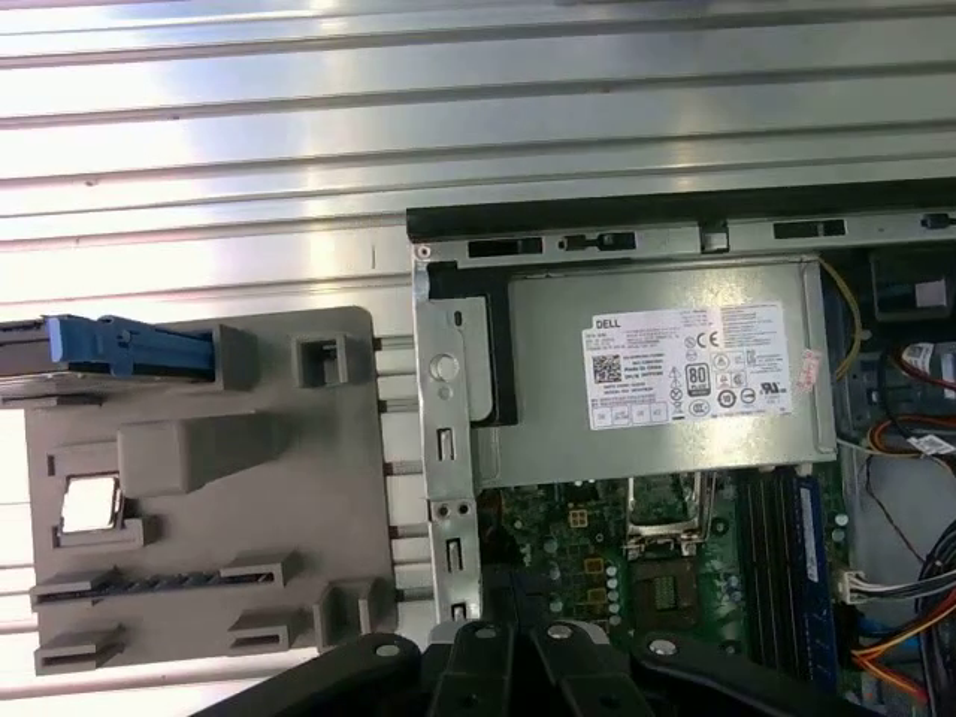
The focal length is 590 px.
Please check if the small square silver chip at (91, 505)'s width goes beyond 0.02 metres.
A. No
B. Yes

B

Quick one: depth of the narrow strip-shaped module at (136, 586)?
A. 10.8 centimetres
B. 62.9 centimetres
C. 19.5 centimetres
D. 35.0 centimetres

D

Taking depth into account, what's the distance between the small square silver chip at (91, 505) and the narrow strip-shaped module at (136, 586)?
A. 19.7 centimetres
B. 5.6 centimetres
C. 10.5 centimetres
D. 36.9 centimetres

B

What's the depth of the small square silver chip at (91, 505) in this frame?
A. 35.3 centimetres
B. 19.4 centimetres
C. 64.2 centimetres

A

